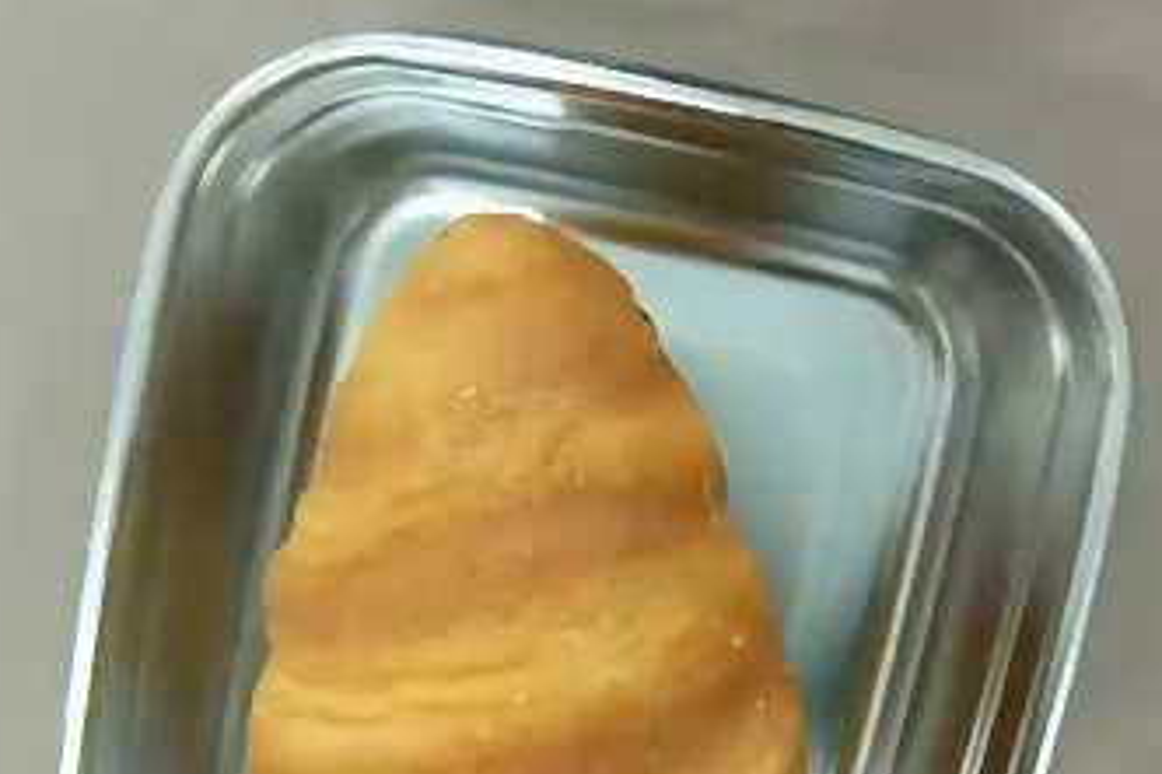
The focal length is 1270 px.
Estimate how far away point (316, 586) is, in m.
0.114
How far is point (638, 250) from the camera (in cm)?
20.1
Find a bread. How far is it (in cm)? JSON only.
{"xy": [530, 719], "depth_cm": 10.5}
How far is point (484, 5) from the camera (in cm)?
20.3
